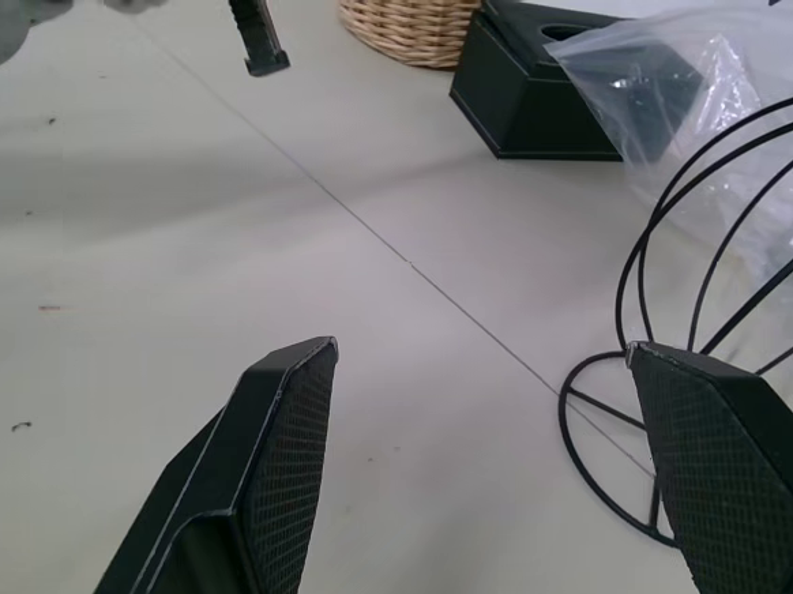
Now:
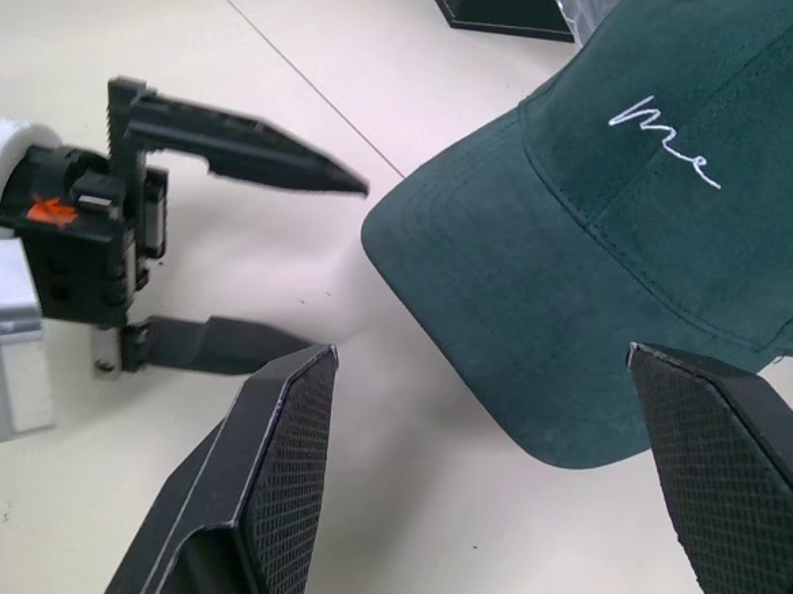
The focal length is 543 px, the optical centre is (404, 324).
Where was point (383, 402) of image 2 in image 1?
[478, 564]
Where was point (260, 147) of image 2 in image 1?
moved
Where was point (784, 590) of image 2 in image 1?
on the gripper
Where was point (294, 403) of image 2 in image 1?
on the gripper
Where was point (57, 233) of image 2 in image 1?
moved
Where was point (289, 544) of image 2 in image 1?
on the gripper
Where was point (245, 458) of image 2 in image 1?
on the gripper
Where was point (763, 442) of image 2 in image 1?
on the gripper
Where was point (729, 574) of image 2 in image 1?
on the gripper
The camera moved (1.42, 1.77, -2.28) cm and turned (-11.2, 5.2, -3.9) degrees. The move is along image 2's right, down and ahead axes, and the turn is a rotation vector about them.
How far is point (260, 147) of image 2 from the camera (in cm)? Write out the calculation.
Match in image 1: it moved, so can't triangulate
Depth by eye ≈ 18.0 cm
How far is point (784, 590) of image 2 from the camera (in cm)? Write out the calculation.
Match in image 1: it moves with the camera, so can't triangulate
Depth by eye ≈ 6.0 cm
